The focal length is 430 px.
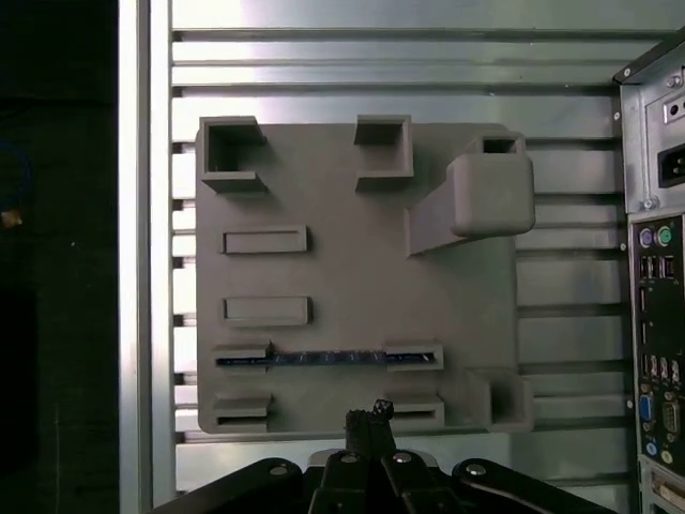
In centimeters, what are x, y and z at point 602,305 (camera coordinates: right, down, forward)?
(18.7, 3.1, 30.1)

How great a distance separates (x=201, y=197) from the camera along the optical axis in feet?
0.937

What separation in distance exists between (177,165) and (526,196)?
23.3 centimetres

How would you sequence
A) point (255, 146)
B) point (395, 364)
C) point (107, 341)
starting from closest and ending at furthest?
point (395, 364), point (255, 146), point (107, 341)

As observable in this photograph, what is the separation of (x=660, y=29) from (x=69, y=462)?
1.376 metres

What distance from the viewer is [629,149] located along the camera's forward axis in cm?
29.3

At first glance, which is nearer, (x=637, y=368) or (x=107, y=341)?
(x=637, y=368)

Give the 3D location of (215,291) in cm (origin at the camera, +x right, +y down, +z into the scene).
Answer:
(-8.4, 1.9, 28.3)

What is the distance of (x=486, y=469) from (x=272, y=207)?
21.6 cm

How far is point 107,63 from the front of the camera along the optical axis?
1.109 meters

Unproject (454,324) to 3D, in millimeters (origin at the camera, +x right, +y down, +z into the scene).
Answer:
(77, 42, 289)

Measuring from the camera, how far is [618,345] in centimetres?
29.8

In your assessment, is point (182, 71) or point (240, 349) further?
point (182, 71)

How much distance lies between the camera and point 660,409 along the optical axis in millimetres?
263

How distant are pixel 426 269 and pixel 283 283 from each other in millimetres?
97

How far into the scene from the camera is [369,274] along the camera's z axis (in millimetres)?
287

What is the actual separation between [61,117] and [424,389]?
1.223m

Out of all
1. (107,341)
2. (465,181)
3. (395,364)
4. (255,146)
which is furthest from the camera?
(107,341)

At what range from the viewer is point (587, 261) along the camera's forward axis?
30.0 centimetres

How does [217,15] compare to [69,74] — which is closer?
[217,15]

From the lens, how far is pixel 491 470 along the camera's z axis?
10.8cm

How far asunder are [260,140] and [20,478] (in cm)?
125.4

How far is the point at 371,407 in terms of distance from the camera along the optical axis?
28.4 cm
